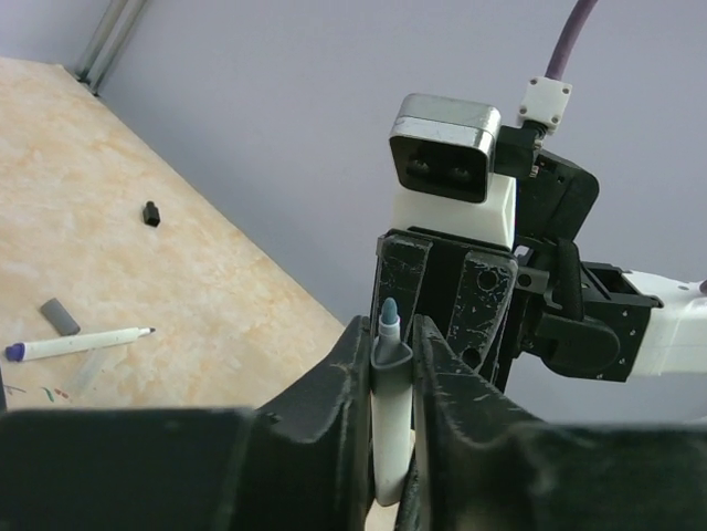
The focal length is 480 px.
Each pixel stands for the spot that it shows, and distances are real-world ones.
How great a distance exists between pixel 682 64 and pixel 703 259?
0.799ft

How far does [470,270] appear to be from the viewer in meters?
0.195

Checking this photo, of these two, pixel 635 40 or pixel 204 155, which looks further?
pixel 204 155

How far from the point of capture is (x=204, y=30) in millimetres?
697

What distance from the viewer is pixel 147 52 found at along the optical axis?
73.0cm

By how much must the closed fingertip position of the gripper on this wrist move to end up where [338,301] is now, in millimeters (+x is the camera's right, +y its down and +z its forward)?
(-34, 36, 596)

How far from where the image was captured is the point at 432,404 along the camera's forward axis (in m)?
0.081

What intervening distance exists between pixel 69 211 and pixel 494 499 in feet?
1.733

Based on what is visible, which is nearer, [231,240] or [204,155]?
[231,240]

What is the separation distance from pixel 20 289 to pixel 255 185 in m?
0.396

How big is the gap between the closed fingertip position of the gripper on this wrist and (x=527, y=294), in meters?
0.093

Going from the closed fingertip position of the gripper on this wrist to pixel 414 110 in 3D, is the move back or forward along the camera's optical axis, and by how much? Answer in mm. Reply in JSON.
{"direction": "forward", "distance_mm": 42}

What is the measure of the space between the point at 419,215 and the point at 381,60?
0.489 meters

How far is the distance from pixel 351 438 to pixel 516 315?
165 mm

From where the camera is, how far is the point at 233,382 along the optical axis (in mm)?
456

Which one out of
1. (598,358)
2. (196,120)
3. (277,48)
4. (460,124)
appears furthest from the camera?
(196,120)

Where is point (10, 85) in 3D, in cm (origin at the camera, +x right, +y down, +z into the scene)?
(-38.9, -20.5, 57.2)

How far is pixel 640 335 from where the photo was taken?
27.7 cm

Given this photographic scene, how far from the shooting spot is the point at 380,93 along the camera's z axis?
65.2 cm

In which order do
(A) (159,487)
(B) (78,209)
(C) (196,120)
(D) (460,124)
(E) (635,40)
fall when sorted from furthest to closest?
(C) (196,120)
(E) (635,40)
(B) (78,209)
(D) (460,124)
(A) (159,487)

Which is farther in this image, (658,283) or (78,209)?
(78,209)

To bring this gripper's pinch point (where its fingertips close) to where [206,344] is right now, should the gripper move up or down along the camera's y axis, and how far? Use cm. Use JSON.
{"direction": "down", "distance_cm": 5.6}

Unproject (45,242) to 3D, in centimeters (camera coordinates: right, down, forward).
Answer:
(-26.6, -2.0, 43.4)

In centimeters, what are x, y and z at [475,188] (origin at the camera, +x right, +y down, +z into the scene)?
(5.2, -3.3, 20.1)

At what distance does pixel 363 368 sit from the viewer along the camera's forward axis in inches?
4.10

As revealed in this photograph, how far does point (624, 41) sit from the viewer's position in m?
0.547

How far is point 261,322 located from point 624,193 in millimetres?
481
